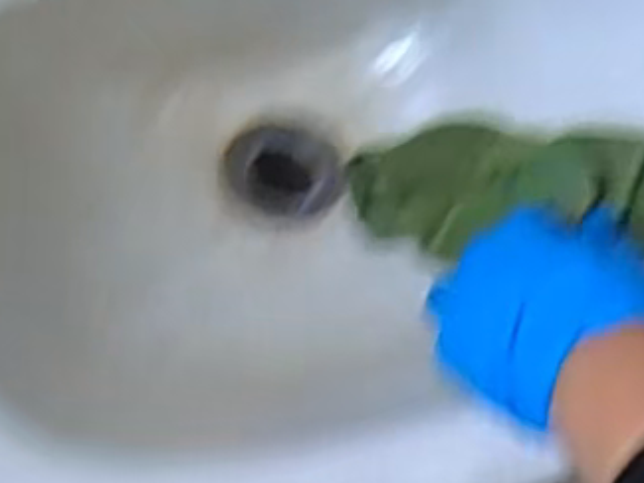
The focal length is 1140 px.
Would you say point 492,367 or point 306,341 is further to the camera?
point 306,341

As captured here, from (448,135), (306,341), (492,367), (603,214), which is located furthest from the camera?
(448,135)

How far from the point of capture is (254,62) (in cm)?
69.3

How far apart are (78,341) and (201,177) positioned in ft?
0.528

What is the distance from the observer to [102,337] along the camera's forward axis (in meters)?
0.580

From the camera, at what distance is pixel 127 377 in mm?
554

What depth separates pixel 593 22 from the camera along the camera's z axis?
616 millimetres

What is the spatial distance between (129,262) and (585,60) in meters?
0.273

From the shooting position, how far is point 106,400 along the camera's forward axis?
53.0 centimetres

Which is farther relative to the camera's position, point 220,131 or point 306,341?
point 220,131

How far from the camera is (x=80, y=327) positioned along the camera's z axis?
0.580m

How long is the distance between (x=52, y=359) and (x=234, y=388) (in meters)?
0.089

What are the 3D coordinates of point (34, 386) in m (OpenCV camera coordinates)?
(-0.129, 0.066, 0.511)

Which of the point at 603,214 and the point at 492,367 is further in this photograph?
the point at 603,214

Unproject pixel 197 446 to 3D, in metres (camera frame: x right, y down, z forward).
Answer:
(-0.055, 0.089, 0.503)

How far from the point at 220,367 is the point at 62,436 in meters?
0.105

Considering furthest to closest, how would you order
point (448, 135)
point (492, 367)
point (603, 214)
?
1. point (448, 135)
2. point (603, 214)
3. point (492, 367)

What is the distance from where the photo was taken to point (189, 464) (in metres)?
0.493

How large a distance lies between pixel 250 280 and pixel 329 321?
5.6 cm

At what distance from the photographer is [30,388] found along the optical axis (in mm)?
508

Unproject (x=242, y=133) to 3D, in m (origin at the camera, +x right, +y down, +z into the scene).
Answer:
(-0.049, -0.067, 0.701)

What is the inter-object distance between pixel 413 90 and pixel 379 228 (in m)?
0.085

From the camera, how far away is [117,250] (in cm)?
64.6
